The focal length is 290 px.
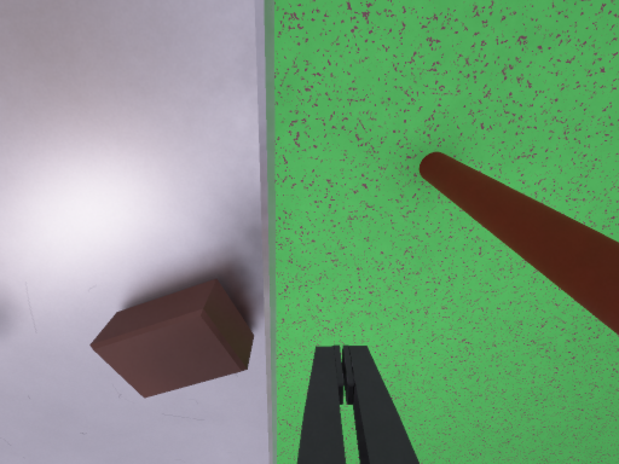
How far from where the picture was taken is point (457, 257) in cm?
103.1

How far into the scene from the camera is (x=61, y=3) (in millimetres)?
68

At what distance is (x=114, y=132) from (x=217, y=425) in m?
0.145

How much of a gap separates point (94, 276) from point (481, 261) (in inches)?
46.21

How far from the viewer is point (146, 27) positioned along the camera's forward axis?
0.229 ft

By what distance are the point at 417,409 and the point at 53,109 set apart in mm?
1764

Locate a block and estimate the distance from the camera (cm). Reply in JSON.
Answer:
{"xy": [177, 340], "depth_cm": 9.4}

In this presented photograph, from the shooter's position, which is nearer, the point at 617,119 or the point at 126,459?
the point at 126,459

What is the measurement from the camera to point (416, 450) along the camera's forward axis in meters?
1.626

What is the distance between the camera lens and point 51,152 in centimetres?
8.3

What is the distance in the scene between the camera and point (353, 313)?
45.12 inches

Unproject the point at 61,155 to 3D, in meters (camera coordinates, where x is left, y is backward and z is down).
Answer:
(0.073, -0.084, -0.022)

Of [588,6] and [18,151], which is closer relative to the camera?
[18,151]

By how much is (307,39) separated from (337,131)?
23.7cm

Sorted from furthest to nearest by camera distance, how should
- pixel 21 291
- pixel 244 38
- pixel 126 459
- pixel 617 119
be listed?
pixel 617 119 > pixel 126 459 > pixel 21 291 > pixel 244 38

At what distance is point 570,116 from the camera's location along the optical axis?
2.673ft

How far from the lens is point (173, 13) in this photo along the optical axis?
0.069 m

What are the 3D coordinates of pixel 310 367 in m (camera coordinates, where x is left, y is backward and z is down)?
(-0.003, -1.292, 0.614)
